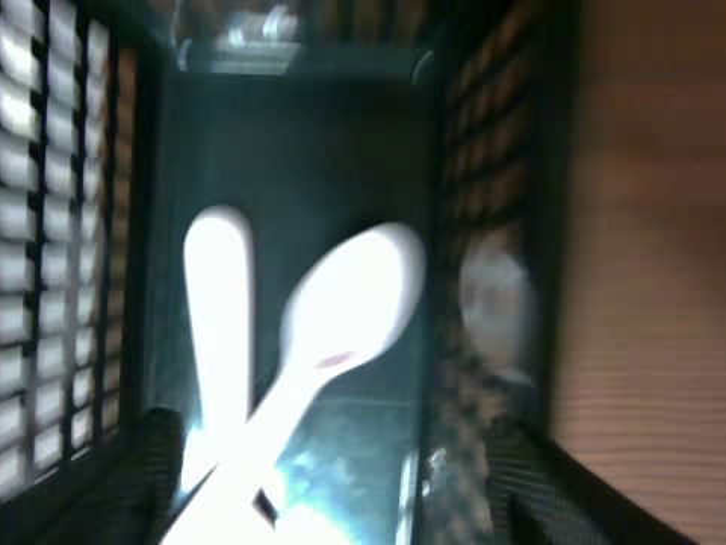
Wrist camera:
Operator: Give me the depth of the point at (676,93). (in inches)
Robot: 7.0
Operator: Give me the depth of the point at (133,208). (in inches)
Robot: 6.2
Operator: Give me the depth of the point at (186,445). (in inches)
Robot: 6.9
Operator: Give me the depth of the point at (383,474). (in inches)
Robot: 6.7
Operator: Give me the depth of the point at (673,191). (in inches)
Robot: 7.1
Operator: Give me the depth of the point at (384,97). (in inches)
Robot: 6.9
